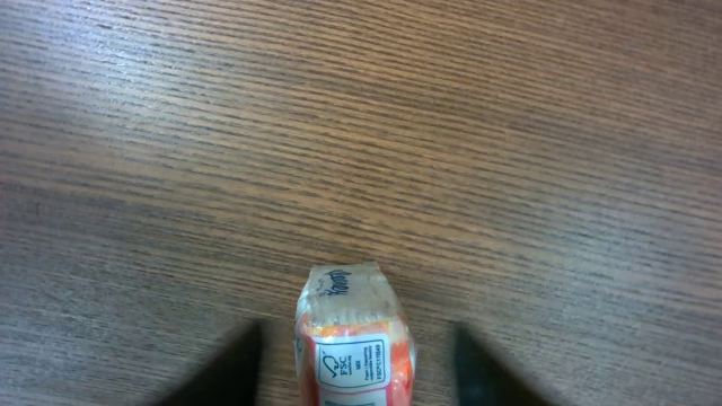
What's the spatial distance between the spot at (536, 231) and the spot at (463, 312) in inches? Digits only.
1.6
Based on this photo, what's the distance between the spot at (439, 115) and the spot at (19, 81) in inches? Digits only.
5.8
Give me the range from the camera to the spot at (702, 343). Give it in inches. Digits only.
5.5
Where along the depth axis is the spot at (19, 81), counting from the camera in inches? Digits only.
5.0
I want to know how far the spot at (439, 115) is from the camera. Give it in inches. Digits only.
5.1
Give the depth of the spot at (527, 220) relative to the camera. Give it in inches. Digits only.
5.3
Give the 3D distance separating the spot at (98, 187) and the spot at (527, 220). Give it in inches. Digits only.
6.2
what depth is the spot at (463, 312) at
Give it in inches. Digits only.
5.4
